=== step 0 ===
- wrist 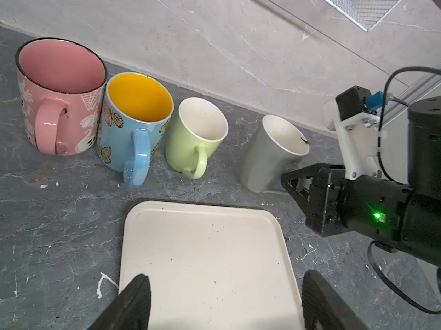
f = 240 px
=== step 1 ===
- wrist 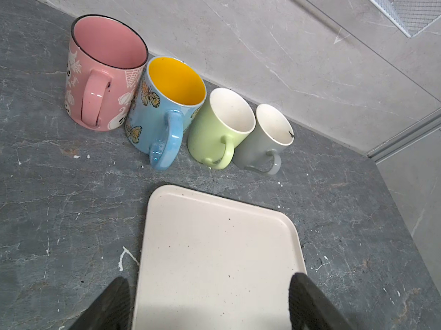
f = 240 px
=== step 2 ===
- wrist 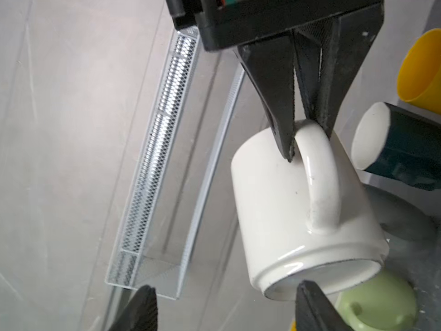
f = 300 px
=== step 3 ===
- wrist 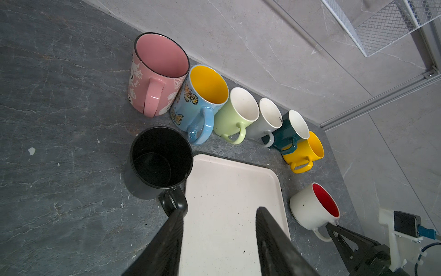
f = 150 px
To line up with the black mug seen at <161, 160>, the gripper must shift left.
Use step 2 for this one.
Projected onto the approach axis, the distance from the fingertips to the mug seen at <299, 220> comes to 60 millimetres.
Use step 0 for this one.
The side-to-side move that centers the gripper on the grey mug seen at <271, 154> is 67 millimetres to the right.
